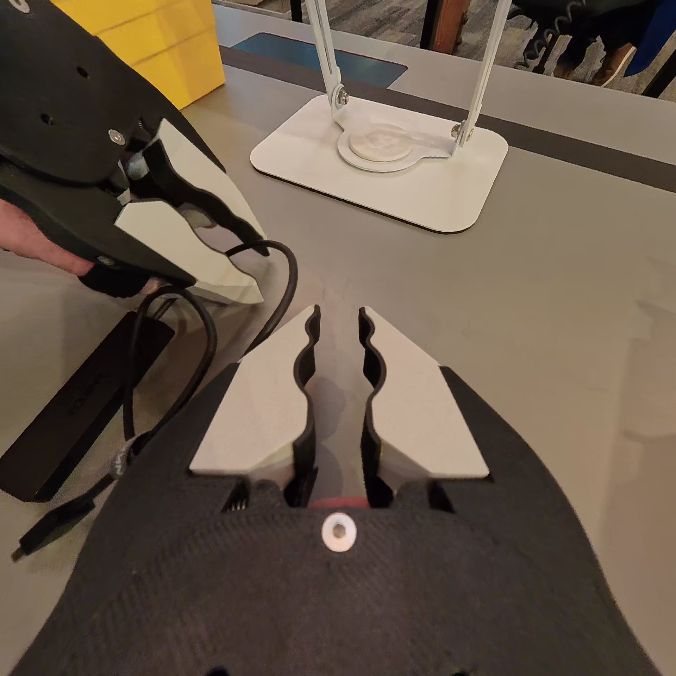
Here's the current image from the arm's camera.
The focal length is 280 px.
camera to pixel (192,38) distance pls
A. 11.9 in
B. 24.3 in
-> A.
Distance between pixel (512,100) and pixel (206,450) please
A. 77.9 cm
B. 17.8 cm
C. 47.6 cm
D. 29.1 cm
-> C.
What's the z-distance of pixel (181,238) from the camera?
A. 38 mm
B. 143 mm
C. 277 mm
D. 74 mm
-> B.
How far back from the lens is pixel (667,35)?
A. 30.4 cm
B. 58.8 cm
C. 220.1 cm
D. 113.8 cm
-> D.
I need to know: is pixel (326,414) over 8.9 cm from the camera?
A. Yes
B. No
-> A.
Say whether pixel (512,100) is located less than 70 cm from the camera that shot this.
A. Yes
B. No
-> A.
